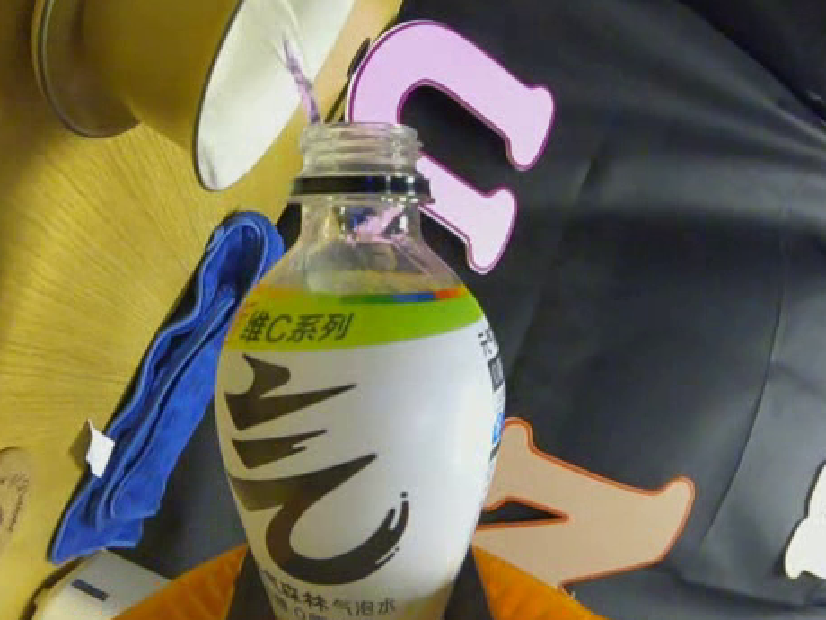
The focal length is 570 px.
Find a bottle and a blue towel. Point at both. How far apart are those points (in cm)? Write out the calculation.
Bottle: pixel (356, 362), depth ~ 8.7 cm
Blue towel: pixel (173, 385), depth ~ 39.2 cm
Offset across the image ~ 15.0 cm
Depth offset = 39.2 - 8.7 = 30.5 cm
Straight-line distance = sqrt(offset across the image**2 + depth offset**2) = sqrt(15.0**2 + 30.5**2) = 34.0 cm
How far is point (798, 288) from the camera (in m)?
0.661
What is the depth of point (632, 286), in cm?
68.1
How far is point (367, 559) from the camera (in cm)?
9.1
